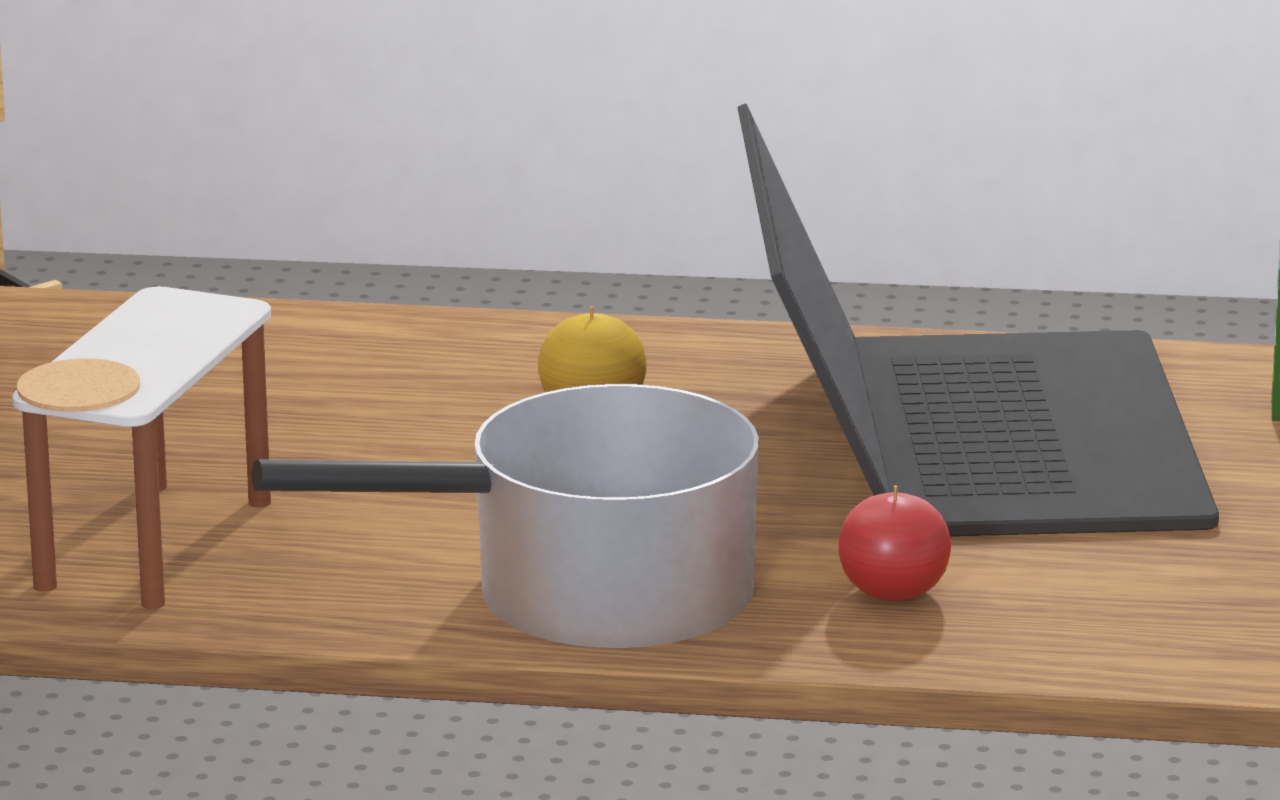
**Question:** What's the 3D distance the pot at [586, 542] to the coaster at [78, 385]?
[1] 0.38 m
[2] 0.23 m
**Answer:** [1] 0.38 m

**Question:** I need to know if the coaster at [78, 385] is closer than 1 m to the camera.
[1] No
[2] Yes
**Answer:** [1] No

**Question:** camera-to-spot at [1078, 90] minus camera-to-laptop at [991, 407]?
[1] 1.31 m
[2] 2.44 m
**Answer:** [2] 2.44 m

**Question:** How far is the pot at [586, 542] from where the picture was taken?
[1] 3.17 m
[2] 6.31 m
**Answer:** [1] 3.17 m

**Question:** Which is closest to the camera between the spot at [143, 505] and the spot at [1030, 759]?
[1] the spot at [1030, 759]
[2] the spot at [143, 505]
**Answer:** [2] the spot at [143, 505]

**Question:** Work out how far the spot at [373, 410] is from the camera's viewpoint.
[1] 3.59 m
[2] 1.67 m
**Answer:** [1] 3.59 m

**Question:** Which is the closer of the two, the spot at [1265, 599] or the spot at [861, 726]?
[1] the spot at [861, 726]
[2] the spot at [1265, 599]
**Answer:** [2] the spot at [1265, 599]

